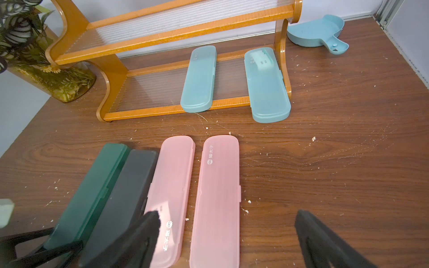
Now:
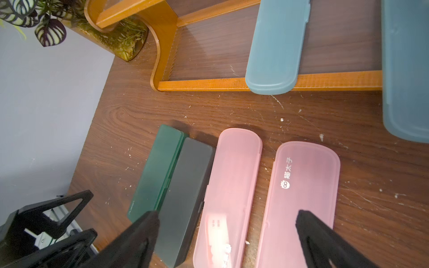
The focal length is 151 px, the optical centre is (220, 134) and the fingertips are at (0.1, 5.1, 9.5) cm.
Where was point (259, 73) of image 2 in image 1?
[189, 99]
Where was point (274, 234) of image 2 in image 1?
[205, 197]
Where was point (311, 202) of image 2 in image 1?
[226, 167]
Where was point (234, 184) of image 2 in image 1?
[174, 173]
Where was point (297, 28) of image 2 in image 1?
[209, 76]
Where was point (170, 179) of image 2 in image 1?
[109, 188]
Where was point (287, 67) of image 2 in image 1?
[205, 95]
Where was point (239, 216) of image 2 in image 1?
[179, 197]
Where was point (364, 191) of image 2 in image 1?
[253, 156]
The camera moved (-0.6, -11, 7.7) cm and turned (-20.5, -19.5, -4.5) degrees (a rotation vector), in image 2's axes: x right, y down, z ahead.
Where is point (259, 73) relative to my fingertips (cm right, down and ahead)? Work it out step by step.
Match in image 1: (189, 99)
Lens distortion: small
Corrected for the turn = (189, 99) rotated by (20.5, 19.5, 4.5) degrees = (246, 33)
Shift in y = 33 - 73 = -40 px
Pixels from centre = 33 - 134 = -101 px
Depth = (focal length × move down - pixels from centre × move ahead) / shift = (151 × (-11) - (-101) × 7.7) / (-40) = (-1661 - (-777.7)) / (-40) = -883.3 / (-40) = 22.1 cm
Right of the camera ≈ 5.7 cm
Down from the camera ≈ -8.3 cm
Offset = (right, down, depth) - fingertips = (5.7, -8.3, 22.1) - (0.1, 5.1, 9.5) = (5.6, -13.4, 12.6) cm
If I closed now, would that point be between the fingertips? no
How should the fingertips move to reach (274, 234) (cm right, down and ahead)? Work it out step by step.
Match in image 1: (205, 197)
Lens distortion: small
Corrected for the turn = (205, 197) rotated by (20.5, 19.5, 4.5) degrees = (254, 141)
Shift in y = 141 - 234 = -93 px
Pixels from centre = 141 - 134 = 7 px
Depth = (focal length × move down - pixels from centre × move ahead) / shift = (151 × (-11) - 7 × 7.7) / (-93) = (-1661 - 53.9) / (-93) = -1714.9 / (-93) = 18.4 cm
Right of the camera ≈ 6.7 cm
Down from the camera ≈ 11.4 cm
Offset = (right, down, depth) - fingertips = (6.7, 11.4, 18.4) - (0.1, 5.1, 9.5) = (6.6, 6.3, 8.9) cm
If I closed now, would that point be between the fingertips? no
